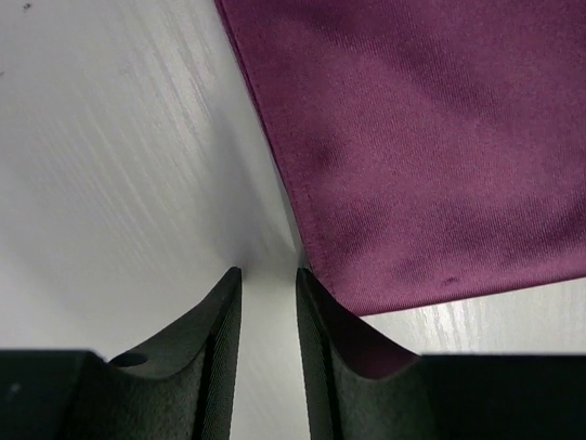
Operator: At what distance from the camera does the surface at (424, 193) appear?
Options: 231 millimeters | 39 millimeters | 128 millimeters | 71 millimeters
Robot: 128 millimeters
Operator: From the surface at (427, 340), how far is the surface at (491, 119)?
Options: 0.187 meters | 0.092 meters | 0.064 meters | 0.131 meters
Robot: 0.092 meters
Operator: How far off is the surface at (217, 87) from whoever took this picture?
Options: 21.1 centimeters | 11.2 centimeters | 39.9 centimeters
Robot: 11.2 centimeters
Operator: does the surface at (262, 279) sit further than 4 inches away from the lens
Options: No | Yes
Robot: Yes
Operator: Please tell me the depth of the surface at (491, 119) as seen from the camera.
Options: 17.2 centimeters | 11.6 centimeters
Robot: 11.6 centimeters
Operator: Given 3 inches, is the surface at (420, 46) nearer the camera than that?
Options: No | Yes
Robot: No
